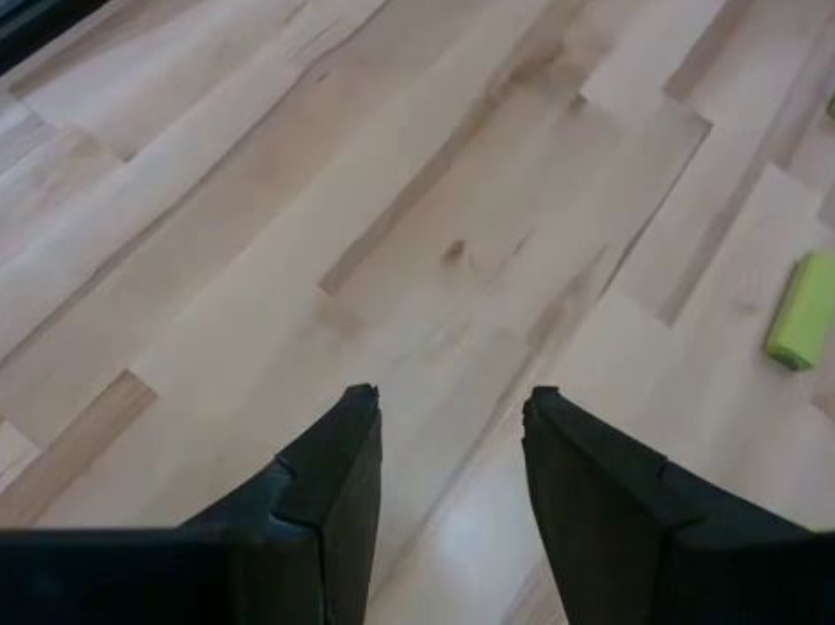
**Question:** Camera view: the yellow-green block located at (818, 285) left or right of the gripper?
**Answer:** right

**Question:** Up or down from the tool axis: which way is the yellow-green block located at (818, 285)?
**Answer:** down

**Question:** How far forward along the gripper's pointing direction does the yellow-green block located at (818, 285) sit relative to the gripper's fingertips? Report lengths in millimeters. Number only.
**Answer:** 232

